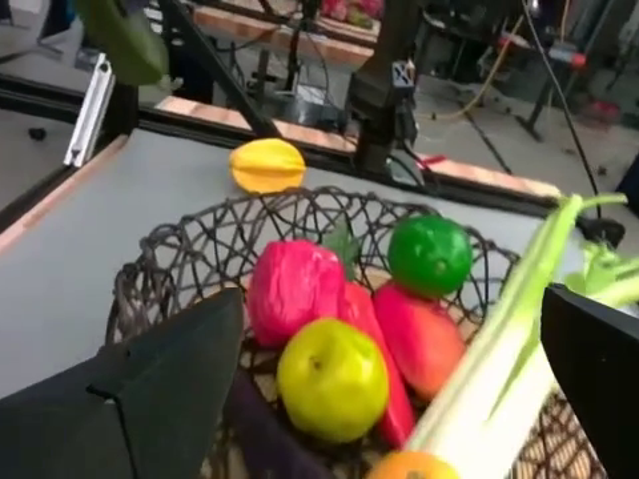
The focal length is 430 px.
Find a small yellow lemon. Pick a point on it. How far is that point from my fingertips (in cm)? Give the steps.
Where the fingertips would meet: pixel (401, 308), depth: about 10.9 cm
Small yellow lemon: pixel (266, 165), depth: about 53.2 cm
Forward = object depth - fingertip depth = 53.2 - 10.9 = 42.3 cm
Right of the fingertips: about -12.4 cm
Down from the fingertips: about -10.3 cm
Total distance = sqrt(forward^2 + right^2 + down^2) = sqrt(42.3^2 + (-12.4)^2 + (-10.3)^2) = 45.3 cm
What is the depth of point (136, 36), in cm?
23.6
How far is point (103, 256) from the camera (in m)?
0.398
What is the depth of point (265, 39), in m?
1.489
